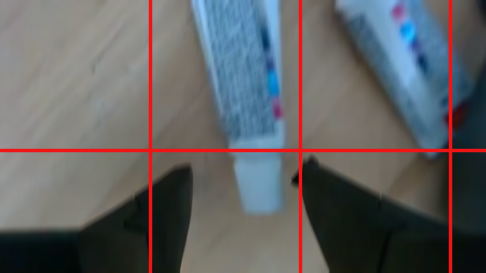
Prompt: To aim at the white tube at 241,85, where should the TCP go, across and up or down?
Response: To aim the arm at the white tube at 241,85, jog it 0.3 cm to the left and 3.5 cm up.

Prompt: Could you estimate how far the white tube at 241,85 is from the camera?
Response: Relative to the camera, the white tube at 241,85 sits at a depth of 9.3 cm.

